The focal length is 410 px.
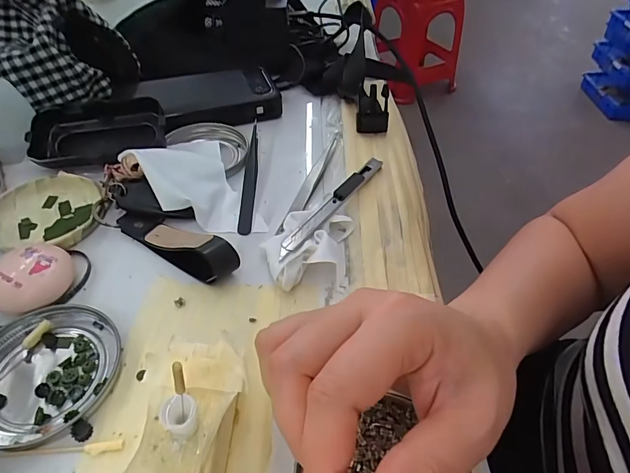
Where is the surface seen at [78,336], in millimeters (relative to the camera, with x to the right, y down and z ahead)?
(-140, 59, 243)

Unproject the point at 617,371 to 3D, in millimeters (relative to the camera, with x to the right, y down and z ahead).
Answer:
(146, 65, 198)

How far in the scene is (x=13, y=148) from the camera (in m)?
0.350

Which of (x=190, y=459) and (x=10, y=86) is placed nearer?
(x=190, y=459)

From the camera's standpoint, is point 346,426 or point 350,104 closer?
point 346,426

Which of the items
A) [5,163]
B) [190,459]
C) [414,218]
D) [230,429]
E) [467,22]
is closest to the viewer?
[190,459]

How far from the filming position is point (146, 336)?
0.802ft

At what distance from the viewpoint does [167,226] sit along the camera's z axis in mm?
299

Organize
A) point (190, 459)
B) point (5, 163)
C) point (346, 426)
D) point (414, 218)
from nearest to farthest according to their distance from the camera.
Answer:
1. point (346, 426)
2. point (190, 459)
3. point (414, 218)
4. point (5, 163)

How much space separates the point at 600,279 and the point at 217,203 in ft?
0.950

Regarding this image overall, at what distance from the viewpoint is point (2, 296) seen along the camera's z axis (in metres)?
0.241

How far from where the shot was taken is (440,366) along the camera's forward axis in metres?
0.154

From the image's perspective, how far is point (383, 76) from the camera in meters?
0.480

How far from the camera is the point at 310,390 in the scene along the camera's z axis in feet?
0.459

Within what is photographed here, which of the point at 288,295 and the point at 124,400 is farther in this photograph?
the point at 288,295

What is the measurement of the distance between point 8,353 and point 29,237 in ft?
0.306

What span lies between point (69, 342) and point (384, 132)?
0.987ft

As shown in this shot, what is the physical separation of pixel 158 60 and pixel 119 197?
0.296 metres

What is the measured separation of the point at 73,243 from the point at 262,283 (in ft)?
0.453

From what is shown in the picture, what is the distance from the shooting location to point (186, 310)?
0.846 ft

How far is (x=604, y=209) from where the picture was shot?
0.286 meters

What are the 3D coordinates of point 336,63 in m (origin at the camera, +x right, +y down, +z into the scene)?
(0.024, -0.195, 0.461)

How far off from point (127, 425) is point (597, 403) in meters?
0.240
